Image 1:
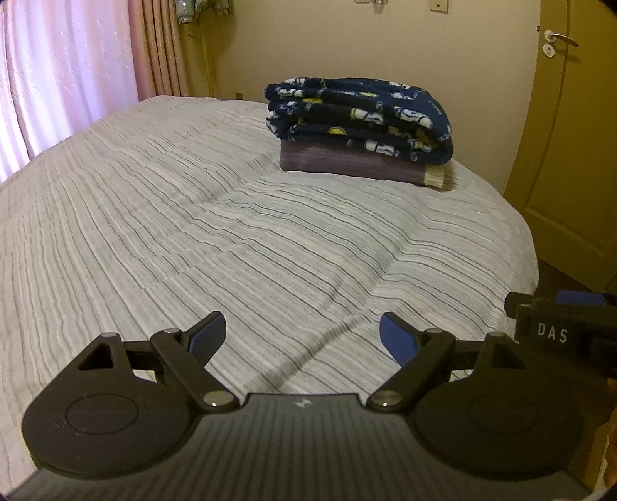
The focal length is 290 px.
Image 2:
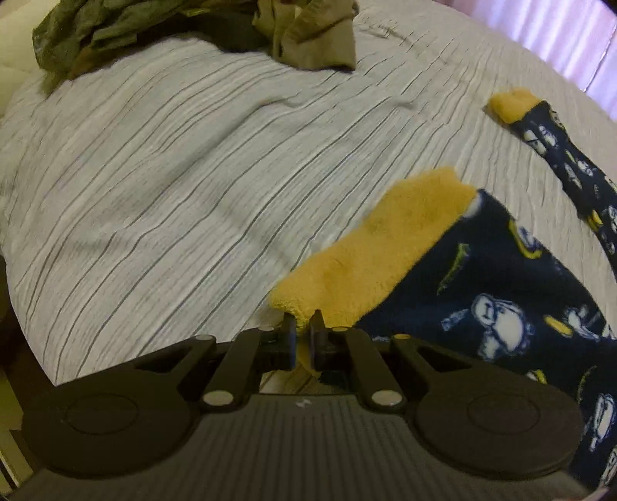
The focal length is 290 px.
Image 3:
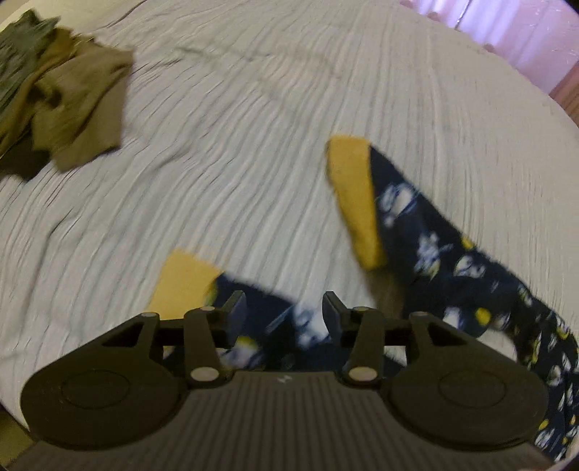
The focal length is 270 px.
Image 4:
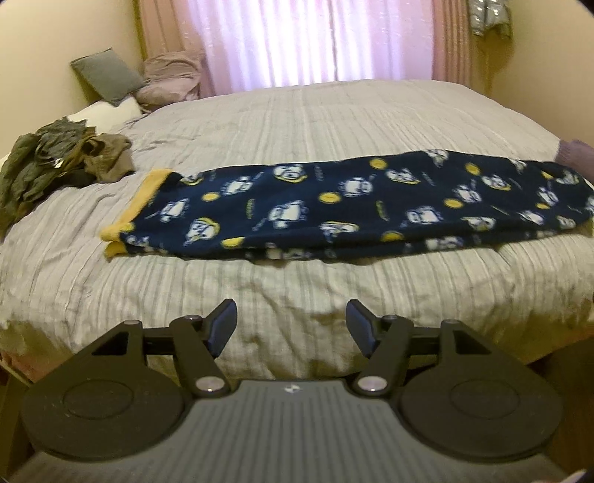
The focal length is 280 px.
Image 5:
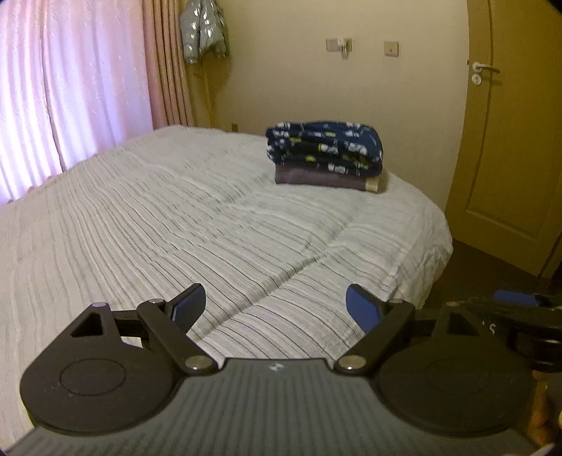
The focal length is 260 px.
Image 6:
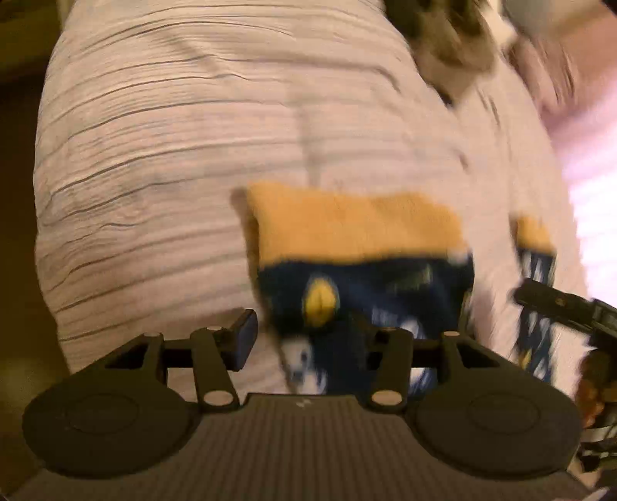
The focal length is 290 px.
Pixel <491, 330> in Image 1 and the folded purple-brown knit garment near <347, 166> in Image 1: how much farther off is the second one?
212 millimetres
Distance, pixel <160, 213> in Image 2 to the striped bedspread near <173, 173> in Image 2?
38 millimetres
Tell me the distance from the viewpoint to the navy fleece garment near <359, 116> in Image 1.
397 millimetres
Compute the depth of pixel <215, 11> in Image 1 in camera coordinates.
1510 millimetres
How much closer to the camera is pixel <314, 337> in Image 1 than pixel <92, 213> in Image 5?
394 millimetres
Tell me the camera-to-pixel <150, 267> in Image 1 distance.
321 millimetres
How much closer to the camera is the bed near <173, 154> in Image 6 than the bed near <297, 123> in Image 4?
669 millimetres
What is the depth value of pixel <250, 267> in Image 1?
312 millimetres
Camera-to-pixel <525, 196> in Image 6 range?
451 millimetres
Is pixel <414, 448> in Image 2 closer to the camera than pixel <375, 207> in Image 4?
yes
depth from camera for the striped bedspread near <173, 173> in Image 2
216 millimetres
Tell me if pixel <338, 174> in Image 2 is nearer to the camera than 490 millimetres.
yes
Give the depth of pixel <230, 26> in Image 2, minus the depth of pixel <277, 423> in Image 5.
213 millimetres
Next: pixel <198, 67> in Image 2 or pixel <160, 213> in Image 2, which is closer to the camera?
pixel <160, 213> in Image 2
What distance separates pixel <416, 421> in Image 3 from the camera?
40 millimetres
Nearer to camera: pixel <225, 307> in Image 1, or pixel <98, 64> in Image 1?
pixel <225, 307> in Image 1
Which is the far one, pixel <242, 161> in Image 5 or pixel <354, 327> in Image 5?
pixel <242, 161> in Image 5
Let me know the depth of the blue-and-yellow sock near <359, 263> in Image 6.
178 millimetres
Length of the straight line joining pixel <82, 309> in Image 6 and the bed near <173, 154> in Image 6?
103 millimetres
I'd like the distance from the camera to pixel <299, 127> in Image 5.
709 millimetres
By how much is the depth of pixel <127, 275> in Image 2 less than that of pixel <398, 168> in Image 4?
266 millimetres
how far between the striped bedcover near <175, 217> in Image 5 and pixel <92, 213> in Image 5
316 millimetres
